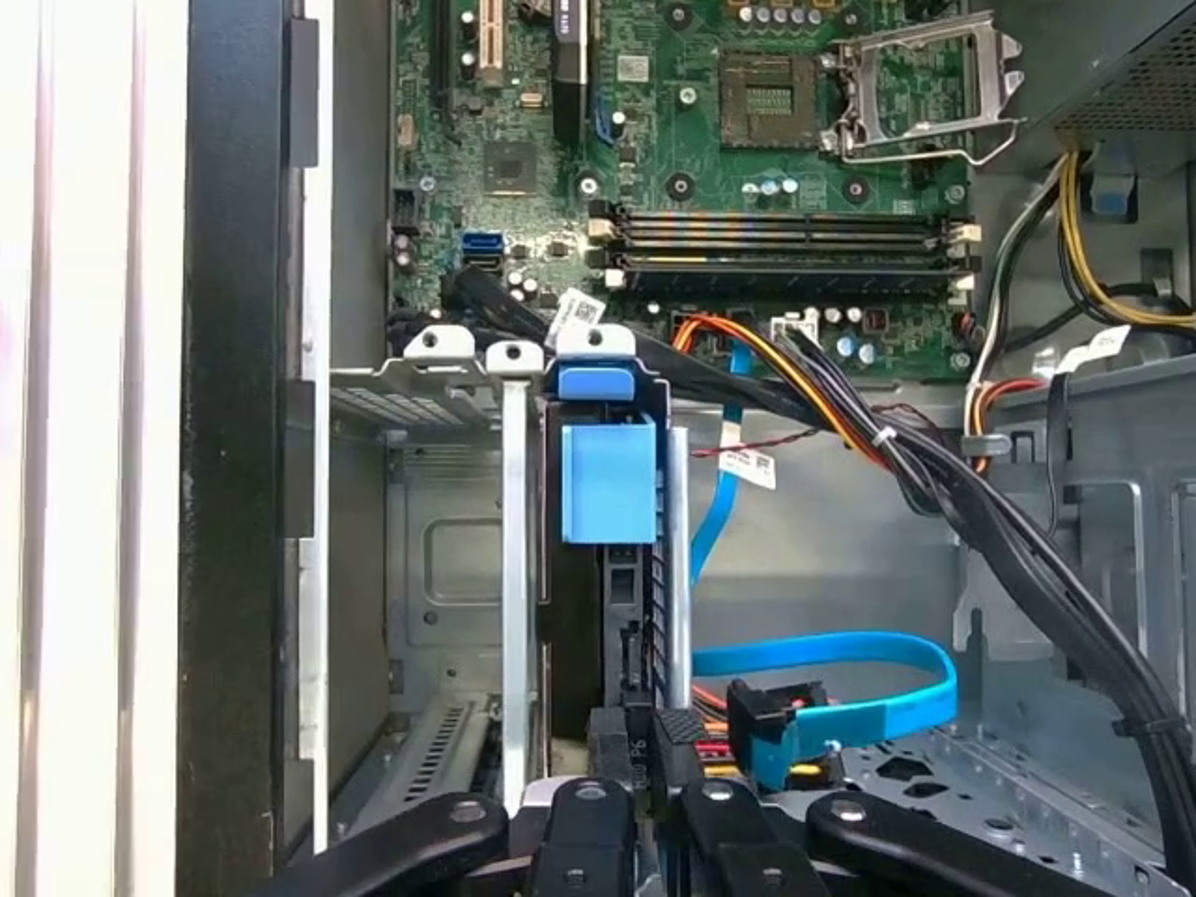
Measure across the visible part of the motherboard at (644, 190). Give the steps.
Physical size ≈ 24.1 cm
Edges: (393, 190), (967, 190)
Size in pixels = 967 − 393 = 574 px
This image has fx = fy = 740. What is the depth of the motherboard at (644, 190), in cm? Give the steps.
Depth = focal length × physical size / size in pixels = 740 × 24.1 / 574 = 31.1 cm
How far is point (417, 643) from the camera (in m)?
0.310
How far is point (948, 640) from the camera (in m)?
0.325
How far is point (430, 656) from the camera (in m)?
0.310
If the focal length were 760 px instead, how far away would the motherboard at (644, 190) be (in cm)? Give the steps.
Depth = focal length × physical size / size in pixels = 760 × 24.1 / 574 = 31.9 cm
